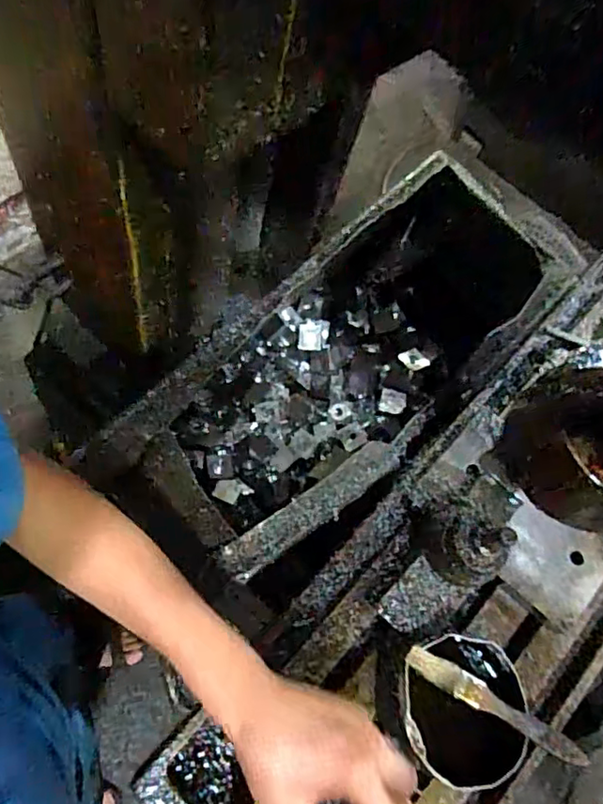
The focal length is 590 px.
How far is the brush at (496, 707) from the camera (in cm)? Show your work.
Edge pixels: (407, 653), (589, 760)
Physical size across the view ≈ 16.3 cm
Size in pixels = √((589 - 407)² + (760 - 653)²) = 211 px
Depth = focal length × physical size / size in pixels = 590 × 16.3 / 211 = 45.6 cm
